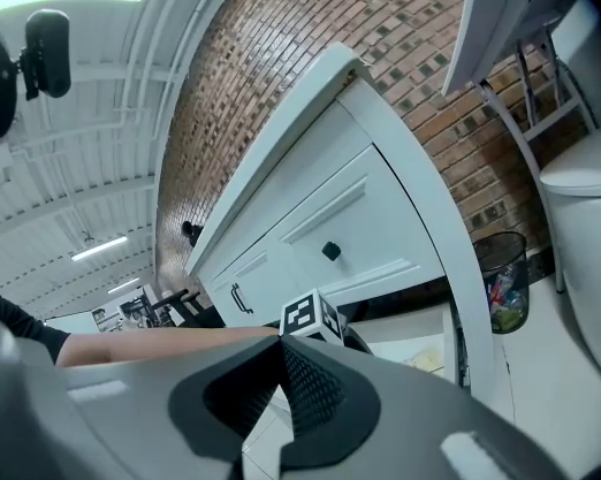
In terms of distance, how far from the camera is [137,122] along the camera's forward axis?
4.407 feet

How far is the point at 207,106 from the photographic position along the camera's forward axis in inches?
40.63

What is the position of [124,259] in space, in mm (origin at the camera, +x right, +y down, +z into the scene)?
(-4168, 407, 2940)

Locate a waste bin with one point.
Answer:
[499, 282]

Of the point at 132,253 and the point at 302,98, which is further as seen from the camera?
the point at 132,253

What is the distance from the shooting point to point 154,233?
10.355 ft

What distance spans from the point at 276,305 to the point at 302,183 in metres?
0.345

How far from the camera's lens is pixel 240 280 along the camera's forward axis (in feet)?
1.818

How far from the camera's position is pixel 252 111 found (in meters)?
0.849

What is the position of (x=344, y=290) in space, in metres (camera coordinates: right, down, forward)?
(0.088, 0.098, 0.328)

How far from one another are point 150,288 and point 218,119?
14.026 ft

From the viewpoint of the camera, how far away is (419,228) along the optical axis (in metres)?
0.227

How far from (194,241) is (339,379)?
4.784ft

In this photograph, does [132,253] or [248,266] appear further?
[132,253]

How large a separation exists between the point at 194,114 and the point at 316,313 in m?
1.768

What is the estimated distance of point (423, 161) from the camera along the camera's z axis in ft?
0.647

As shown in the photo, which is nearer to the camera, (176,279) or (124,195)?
(124,195)

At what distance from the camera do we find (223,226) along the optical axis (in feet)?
1.555
